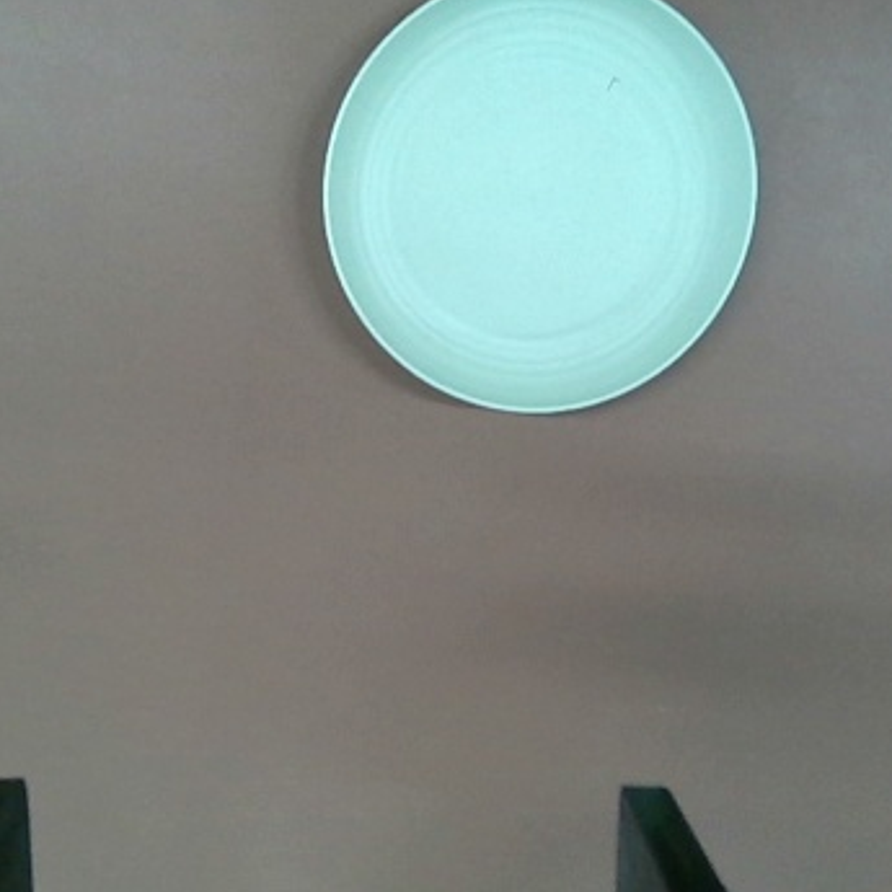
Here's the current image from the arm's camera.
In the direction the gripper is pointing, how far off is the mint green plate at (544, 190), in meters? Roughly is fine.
Roughly 0.39 meters ahead of the tips.
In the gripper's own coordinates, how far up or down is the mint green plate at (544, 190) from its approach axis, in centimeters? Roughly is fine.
It's 15 centimeters up.
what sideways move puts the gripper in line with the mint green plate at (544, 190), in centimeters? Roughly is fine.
From here, 9 centimeters right.
